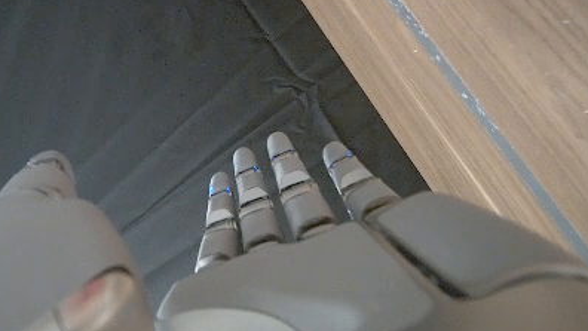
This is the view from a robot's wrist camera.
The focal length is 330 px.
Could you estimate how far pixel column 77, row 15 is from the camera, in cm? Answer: 66 cm
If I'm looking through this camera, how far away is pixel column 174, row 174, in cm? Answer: 61 cm
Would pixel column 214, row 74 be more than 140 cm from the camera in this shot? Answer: no
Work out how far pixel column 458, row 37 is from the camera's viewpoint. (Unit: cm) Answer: 28 cm
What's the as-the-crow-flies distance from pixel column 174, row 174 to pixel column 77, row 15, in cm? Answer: 42 cm
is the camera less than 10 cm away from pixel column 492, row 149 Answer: no
